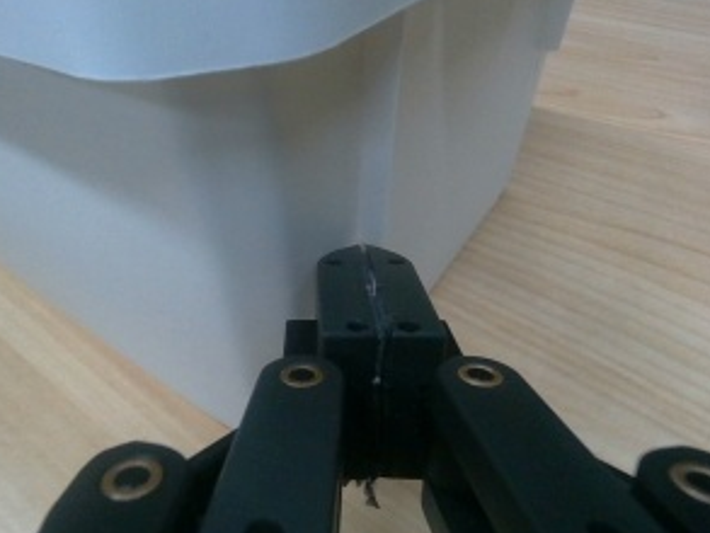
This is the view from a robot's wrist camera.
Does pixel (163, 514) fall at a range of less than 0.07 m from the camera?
Yep
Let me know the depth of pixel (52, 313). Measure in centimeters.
The camera sees pixel (52, 313) at a depth of 18 cm.
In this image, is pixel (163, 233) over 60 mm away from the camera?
Yep
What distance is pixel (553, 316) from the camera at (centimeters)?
From the lens, pixel (553, 316) is about 18 cm away.
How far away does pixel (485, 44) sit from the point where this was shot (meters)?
Pixel (485, 44) is at a depth of 0.13 m.
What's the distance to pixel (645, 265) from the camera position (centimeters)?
Looking through the camera, pixel (645, 265) is about 20 cm away.
